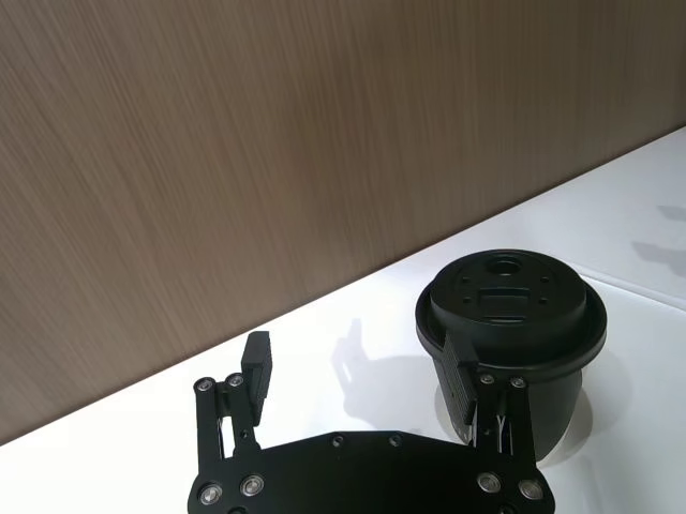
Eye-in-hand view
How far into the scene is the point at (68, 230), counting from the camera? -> 0.303 m
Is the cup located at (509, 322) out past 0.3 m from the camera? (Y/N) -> N
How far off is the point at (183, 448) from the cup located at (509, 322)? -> 0.243 m
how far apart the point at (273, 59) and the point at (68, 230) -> 0.198 m
